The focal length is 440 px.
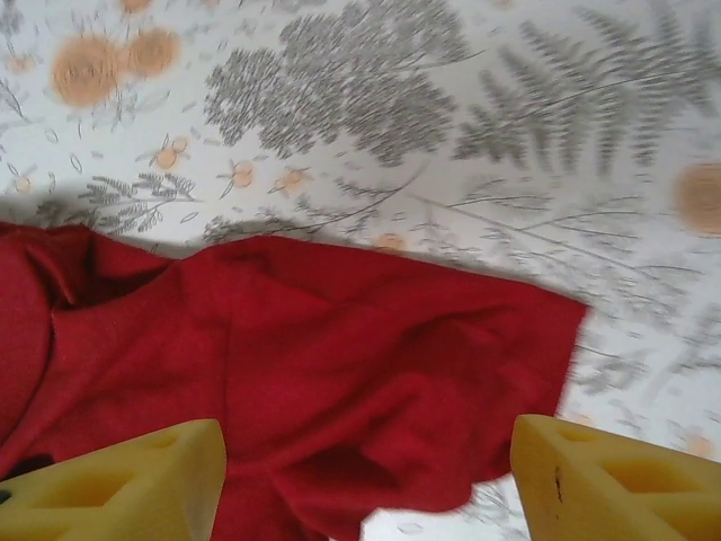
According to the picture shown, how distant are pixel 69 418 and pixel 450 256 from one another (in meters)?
0.206

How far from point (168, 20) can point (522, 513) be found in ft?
1.120

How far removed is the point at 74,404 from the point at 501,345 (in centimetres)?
21.2

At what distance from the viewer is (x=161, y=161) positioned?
25.4 centimetres

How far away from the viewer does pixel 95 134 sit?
25.9 cm

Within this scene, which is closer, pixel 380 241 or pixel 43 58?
pixel 380 241

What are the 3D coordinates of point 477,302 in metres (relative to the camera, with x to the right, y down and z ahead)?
(0.058, 0.017, 0.226)

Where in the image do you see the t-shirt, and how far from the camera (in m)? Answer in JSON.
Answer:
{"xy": [316, 349], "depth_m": 0.217}

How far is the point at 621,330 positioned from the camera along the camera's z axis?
0.745 feet

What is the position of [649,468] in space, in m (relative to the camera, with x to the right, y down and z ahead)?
(0.047, 0.032, 0.071)

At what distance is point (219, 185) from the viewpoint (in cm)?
25.0

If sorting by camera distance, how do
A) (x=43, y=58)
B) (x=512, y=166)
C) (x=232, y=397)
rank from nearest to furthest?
(x=232, y=397) < (x=512, y=166) < (x=43, y=58)

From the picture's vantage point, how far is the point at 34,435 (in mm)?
206

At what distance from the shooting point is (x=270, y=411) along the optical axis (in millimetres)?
207

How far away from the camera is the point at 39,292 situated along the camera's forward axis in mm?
210

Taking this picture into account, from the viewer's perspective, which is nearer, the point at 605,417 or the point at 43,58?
the point at 605,417

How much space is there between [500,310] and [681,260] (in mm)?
100

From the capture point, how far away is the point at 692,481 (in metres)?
0.064
